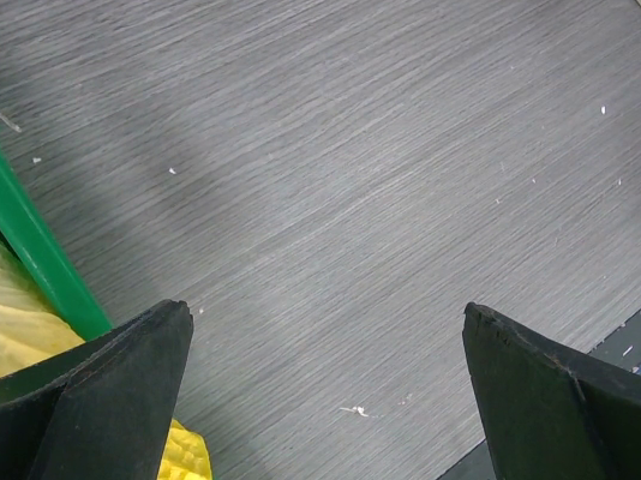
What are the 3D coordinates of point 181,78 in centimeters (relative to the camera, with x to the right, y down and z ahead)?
(-6.4, -7.5, 22.3)

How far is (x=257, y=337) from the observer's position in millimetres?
264

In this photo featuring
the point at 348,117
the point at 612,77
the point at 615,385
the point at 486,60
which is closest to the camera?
the point at 615,385

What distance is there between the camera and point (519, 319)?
0.348 meters

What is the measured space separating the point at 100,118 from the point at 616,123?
0.350 m

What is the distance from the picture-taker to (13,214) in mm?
154

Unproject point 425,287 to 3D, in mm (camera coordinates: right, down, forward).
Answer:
(69, 31, 305)

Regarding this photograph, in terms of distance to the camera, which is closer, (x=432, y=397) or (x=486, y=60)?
(x=486, y=60)

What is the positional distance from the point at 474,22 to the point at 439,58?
0.107ft

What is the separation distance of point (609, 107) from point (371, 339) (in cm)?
24.6

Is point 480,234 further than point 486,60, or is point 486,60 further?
point 480,234

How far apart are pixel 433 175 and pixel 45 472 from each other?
0.256 metres

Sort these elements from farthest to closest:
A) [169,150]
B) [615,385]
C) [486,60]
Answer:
1. [486,60]
2. [169,150]
3. [615,385]

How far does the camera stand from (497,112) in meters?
0.301

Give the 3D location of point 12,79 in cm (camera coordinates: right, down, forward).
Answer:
(-12.6, -6.6, 19.7)

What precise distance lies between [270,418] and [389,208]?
5.66 inches

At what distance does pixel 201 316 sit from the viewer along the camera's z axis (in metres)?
0.249

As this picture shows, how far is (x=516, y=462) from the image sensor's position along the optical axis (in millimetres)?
104

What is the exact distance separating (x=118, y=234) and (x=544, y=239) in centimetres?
28.5

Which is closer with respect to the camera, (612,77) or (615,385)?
(615,385)

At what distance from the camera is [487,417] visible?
124 mm

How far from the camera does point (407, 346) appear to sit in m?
0.309

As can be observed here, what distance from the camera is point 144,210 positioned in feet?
0.746
